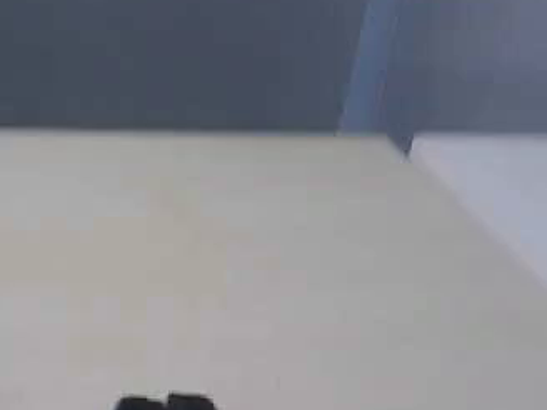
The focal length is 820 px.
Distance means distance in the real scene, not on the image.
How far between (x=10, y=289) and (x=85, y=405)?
0.12 m

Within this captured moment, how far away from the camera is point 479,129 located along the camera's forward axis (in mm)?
953

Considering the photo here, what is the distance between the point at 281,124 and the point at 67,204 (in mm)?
357

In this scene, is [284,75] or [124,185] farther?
[284,75]

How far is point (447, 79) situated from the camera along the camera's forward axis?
3.020ft

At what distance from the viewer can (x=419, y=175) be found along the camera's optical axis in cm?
76.0

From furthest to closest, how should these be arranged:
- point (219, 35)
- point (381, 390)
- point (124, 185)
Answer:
point (219, 35), point (124, 185), point (381, 390)

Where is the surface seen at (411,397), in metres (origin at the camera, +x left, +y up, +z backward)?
(-0.076, -0.107, -0.469)

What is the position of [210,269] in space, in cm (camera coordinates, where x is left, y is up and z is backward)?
(4.2, -4.4, -55.6)

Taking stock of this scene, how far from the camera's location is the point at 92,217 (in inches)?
23.34

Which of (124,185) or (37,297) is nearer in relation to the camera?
(37,297)

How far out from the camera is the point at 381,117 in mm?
932

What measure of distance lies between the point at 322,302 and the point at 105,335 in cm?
14.9

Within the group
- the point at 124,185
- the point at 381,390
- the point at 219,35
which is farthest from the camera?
the point at 219,35

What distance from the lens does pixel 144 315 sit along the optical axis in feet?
1.62

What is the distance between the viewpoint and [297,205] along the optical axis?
26.17 inches

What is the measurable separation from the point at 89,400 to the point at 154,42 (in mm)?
484

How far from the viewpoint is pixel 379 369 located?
1.599 ft

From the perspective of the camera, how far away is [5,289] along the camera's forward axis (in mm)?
492

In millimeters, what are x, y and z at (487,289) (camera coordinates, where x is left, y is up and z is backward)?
(-147, -59, -594)

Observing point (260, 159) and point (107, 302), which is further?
point (260, 159)

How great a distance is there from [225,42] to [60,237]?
1.175 ft

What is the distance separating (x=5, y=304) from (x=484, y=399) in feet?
0.93
